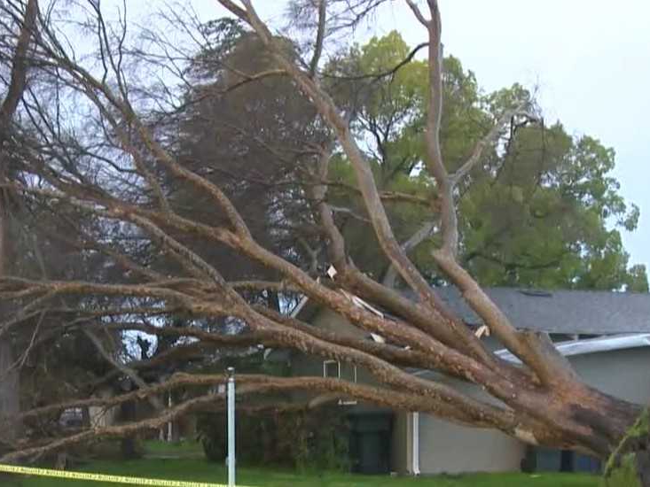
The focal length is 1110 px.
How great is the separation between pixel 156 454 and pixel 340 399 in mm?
11378

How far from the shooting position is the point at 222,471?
63.9ft

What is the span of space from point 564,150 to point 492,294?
9363 millimetres

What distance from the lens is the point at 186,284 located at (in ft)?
50.7

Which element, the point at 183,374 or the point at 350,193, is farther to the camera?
the point at 350,193

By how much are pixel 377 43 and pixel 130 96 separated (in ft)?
41.6

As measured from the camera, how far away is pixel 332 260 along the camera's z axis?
57.7ft

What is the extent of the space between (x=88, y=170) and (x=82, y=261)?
174 centimetres

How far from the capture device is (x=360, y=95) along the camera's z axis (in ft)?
66.9

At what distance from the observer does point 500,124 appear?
18.2 m

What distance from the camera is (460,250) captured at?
29.7 m

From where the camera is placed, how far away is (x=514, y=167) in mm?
26005

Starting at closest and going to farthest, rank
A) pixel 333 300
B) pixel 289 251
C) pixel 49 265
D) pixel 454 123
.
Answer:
1. pixel 333 300
2. pixel 49 265
3. pixel 289 251
4. pixel 454 123

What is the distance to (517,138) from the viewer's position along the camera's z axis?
25194 millimetres

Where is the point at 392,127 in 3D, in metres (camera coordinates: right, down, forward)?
(1.73, -3.00, 28.54)

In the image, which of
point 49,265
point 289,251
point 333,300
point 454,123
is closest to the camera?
point 333,300

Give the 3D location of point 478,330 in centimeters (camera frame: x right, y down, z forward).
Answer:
(251, 143, 1812)

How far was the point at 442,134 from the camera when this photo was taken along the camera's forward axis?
28.0m

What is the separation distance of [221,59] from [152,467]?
779 cm

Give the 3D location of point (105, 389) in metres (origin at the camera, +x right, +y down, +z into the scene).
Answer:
(-3.97, 2.64, 20.27)

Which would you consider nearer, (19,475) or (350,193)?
(19,475)

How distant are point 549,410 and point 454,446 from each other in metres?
6.14

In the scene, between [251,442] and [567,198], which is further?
[567,198]
